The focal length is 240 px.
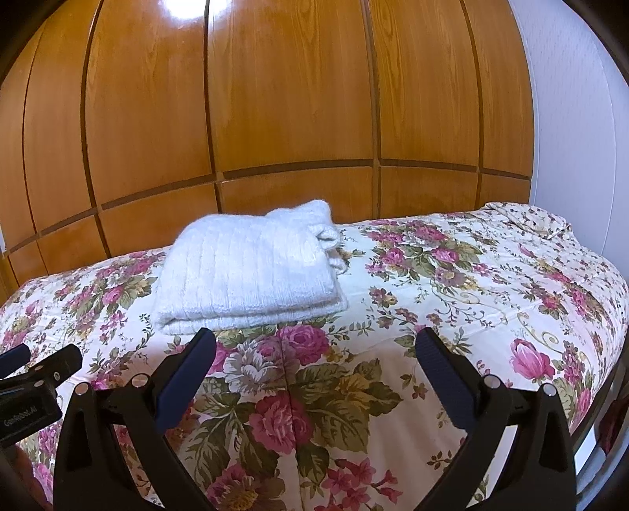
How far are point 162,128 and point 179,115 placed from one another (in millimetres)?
52

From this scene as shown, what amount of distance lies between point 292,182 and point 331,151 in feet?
0.388

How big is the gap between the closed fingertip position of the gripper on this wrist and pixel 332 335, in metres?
0.113

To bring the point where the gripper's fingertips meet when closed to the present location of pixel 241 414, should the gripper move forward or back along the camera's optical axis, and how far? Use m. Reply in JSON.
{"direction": "forward", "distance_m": 0.029}

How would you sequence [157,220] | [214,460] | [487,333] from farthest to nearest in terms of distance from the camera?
[157,220], [487,333], [214,460]

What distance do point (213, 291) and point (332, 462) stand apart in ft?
0.652

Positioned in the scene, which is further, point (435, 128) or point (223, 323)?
point (435, 128)

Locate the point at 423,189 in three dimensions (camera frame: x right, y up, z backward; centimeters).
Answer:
(30.6, 20.7, -60.4)

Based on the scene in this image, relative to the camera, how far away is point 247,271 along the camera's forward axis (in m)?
0.261

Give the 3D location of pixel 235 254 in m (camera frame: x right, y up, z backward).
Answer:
(-0.095, 0.011, -0.280)

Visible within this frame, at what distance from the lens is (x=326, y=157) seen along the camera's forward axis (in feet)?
1.730

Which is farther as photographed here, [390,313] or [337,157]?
[337,157]

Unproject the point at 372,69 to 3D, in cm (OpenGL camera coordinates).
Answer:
(14.1, 47.0, -43.1)

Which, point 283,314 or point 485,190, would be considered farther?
point 485,190

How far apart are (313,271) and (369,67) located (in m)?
0.528

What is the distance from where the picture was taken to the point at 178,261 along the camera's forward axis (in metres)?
0.266

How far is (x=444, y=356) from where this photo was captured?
0.082 metres

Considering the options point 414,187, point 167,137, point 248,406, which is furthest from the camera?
point 414,187

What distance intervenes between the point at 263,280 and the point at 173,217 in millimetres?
423

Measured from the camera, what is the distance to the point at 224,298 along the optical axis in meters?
0.236

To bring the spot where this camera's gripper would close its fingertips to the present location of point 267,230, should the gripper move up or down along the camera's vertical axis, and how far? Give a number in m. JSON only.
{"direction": "up", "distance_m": 0.083}

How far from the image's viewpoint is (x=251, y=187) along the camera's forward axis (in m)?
0.529

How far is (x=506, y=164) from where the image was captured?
1.972 feet

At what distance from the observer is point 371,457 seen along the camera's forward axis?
12.3 cm

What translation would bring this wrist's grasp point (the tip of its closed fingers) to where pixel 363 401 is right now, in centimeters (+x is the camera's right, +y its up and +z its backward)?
(3.7, -7.2, -3.6)

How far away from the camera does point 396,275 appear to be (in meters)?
0.333

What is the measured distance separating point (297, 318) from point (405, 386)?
0.447 feet
